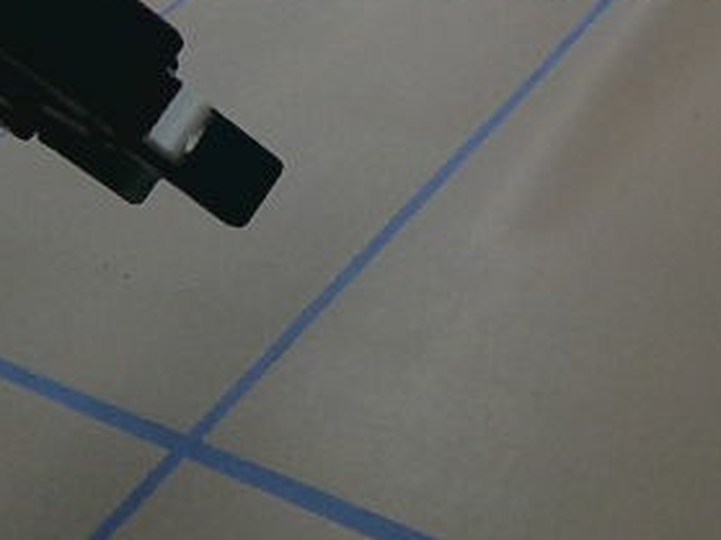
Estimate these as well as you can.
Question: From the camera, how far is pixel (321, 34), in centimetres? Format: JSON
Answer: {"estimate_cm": 86.3}

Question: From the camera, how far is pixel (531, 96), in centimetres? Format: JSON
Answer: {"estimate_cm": 69.6}

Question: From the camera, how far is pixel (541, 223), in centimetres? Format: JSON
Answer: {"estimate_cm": 60.0}

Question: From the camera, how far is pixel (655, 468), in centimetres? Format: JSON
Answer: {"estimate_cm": 45.4}

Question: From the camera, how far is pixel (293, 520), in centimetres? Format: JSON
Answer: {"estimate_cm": 51.0}

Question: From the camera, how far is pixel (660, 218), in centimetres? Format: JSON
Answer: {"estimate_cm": 56.8}

